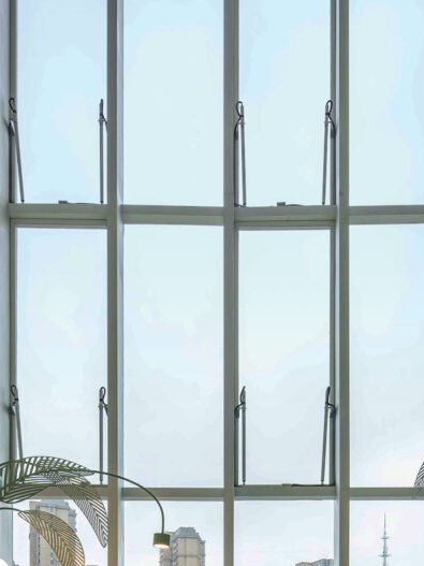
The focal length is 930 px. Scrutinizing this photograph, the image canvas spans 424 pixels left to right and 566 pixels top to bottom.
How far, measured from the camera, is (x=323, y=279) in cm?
861

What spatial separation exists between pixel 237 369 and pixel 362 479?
150 centimetres

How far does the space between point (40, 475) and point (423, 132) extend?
4607mm

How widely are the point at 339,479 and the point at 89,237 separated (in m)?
3.14

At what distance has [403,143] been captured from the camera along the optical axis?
865 cm

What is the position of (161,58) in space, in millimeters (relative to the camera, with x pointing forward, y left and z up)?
(8835, 469, 2098)

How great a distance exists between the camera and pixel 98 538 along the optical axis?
7.91 metres

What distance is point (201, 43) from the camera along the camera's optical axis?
884cm

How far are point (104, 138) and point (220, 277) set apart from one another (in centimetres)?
166

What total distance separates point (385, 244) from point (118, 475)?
319 cm

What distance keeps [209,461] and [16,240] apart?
269cm

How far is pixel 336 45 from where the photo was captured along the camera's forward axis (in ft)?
28.7

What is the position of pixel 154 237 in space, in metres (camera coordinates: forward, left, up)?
(8.64, 0.53, 0.41)

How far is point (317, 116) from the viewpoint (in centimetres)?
876

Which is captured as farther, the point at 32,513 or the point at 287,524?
the point at 287,524

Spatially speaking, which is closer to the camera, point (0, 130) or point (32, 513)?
point (32, 513)

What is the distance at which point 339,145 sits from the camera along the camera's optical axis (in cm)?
831

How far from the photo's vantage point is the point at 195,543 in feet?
27.1

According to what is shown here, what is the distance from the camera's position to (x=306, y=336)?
853cm

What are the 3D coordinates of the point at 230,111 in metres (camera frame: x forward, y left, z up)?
(8.55, -0.17, 1.56)
